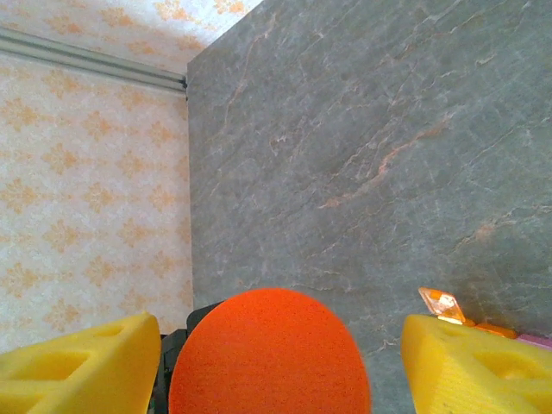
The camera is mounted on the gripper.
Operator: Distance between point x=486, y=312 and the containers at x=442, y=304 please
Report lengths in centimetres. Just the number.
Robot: 4.8
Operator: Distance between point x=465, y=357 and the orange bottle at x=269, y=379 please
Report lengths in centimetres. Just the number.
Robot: 4.4
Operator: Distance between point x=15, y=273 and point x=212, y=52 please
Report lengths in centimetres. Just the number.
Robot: 51.6
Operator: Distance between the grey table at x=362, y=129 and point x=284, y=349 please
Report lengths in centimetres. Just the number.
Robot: 32.2
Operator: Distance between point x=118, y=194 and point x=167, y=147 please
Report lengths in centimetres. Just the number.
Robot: 14.9
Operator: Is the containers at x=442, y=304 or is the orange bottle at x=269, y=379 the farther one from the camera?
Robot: containers
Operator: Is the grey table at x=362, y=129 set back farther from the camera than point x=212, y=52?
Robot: nope
